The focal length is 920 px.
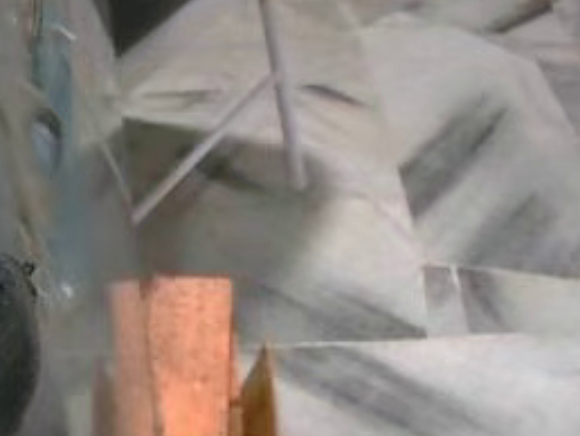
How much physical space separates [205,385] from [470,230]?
1.915ft

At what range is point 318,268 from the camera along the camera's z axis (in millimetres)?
1198

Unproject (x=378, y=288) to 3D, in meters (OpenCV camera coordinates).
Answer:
(0.113, 0.091, 1.174)

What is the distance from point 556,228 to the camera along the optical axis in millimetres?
1286

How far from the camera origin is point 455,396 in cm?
104.8

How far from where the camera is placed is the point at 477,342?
1111mm

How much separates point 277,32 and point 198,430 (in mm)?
583

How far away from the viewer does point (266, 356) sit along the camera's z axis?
1.021 m

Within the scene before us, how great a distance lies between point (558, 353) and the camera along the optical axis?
3.629 ft

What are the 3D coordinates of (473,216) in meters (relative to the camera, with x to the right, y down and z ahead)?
(0.255, 0.000, 1.293)

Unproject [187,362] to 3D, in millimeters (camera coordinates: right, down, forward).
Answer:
(-92, 130, 819)

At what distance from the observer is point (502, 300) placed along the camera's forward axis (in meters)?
1.172

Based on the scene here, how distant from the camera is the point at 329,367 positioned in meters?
1.071

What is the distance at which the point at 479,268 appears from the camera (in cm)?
121.5
